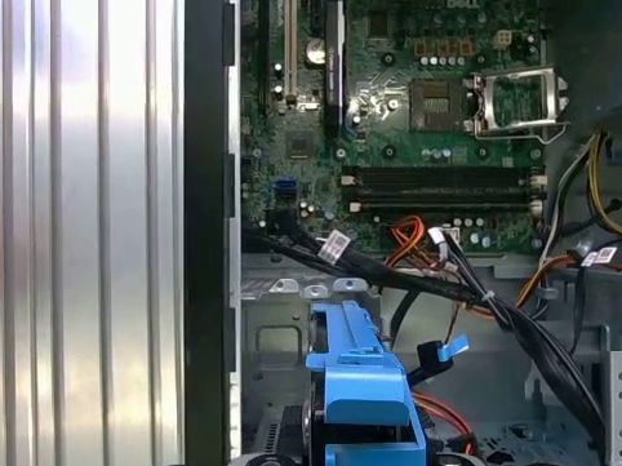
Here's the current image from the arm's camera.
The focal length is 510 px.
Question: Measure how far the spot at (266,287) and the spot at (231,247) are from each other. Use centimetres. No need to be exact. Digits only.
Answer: 3

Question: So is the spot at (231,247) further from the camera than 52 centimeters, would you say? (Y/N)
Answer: N

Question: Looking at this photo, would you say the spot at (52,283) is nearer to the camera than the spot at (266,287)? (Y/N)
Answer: N

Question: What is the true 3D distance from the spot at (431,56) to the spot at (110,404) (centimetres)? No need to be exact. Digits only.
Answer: 39

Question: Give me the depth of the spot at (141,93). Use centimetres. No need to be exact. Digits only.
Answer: 43

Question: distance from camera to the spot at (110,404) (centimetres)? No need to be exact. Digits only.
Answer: 42

